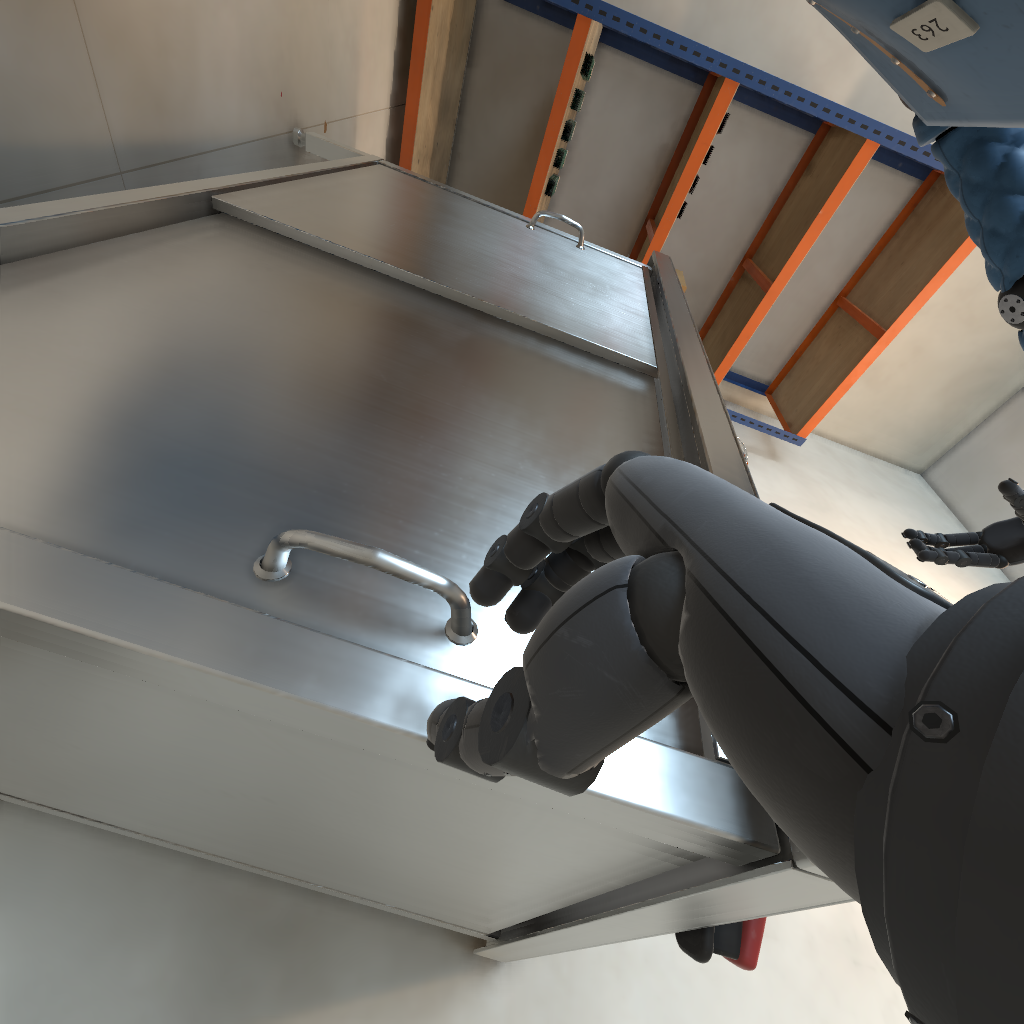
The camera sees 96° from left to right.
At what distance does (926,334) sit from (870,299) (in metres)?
0.440

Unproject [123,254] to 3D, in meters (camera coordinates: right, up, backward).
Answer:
(-0.406, 0.269, -0.482)

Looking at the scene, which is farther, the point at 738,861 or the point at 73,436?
the point at 73,436

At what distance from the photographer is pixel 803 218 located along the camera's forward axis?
153.6 centimetres

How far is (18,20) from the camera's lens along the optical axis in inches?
20.54

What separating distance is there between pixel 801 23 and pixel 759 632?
2.254m

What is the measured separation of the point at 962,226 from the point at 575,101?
1.255 meters

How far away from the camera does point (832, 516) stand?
173.2cm

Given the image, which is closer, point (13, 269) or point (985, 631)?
point (985, 631)

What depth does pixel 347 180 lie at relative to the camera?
0.858 m

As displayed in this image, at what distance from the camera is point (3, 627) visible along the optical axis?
0.212m

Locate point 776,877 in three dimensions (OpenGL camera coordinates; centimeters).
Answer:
(12.0, -16.6, -21.0)

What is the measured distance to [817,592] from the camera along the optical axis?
6.2cm

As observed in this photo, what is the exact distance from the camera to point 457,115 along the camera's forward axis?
1732 mm

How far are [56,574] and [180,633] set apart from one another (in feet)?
0.213

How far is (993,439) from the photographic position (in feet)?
6.677

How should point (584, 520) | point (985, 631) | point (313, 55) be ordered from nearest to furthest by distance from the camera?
point (985, 631), point (584, 520), point (313, 55)

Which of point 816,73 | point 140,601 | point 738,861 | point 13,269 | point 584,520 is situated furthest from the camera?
point 816,73

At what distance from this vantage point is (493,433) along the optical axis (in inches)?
17.74

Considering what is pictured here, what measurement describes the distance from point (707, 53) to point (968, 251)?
96.3cm

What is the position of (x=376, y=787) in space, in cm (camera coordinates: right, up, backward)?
(-8.0, -16.2, -27.2)

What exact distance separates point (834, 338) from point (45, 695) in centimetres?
237.8

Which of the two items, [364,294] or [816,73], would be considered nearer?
[364,294]
